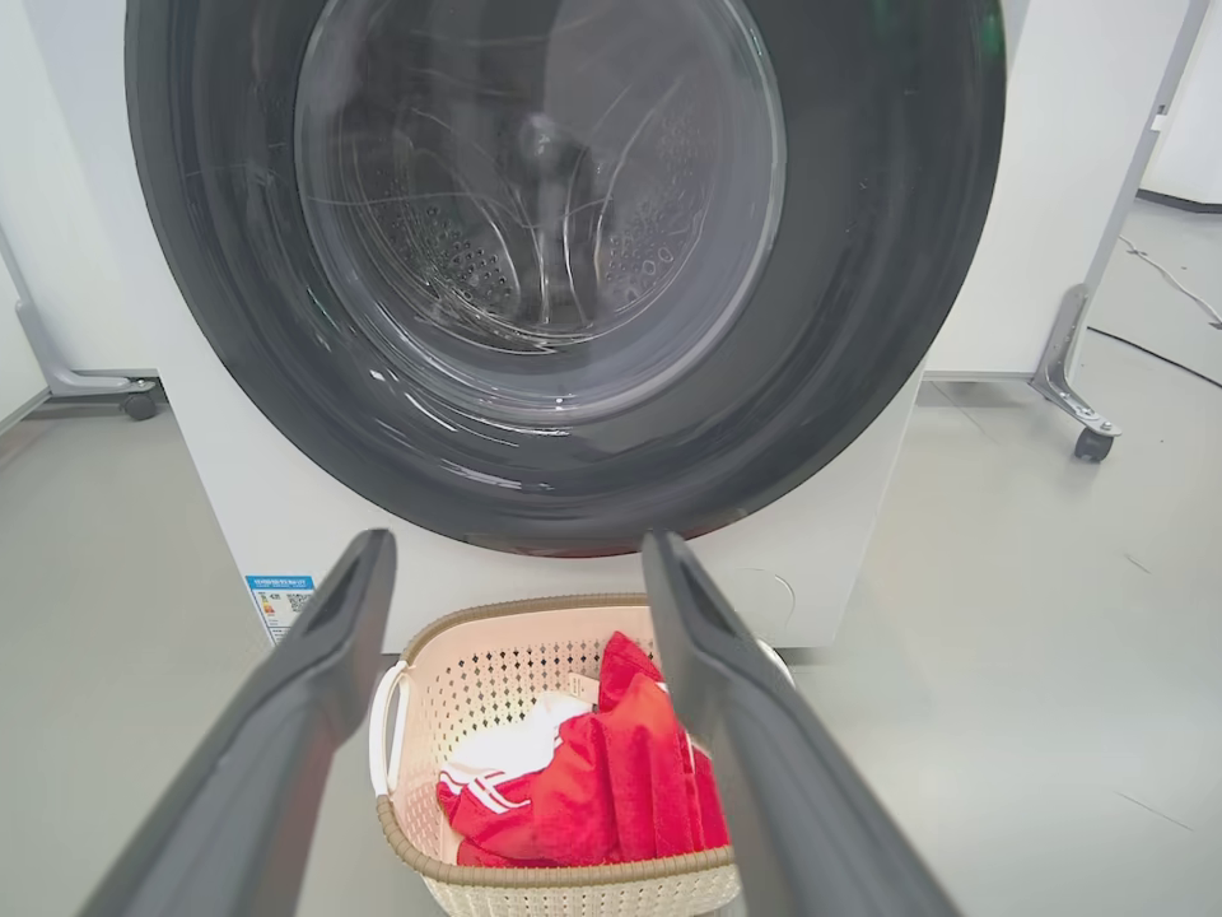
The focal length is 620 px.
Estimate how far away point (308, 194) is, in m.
0.407
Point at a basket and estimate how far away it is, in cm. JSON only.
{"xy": [494, 653], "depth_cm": 52.4}
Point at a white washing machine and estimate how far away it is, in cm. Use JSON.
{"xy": [545, 243], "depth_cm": 45.3}
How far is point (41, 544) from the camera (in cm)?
79.7
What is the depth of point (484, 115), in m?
0.402
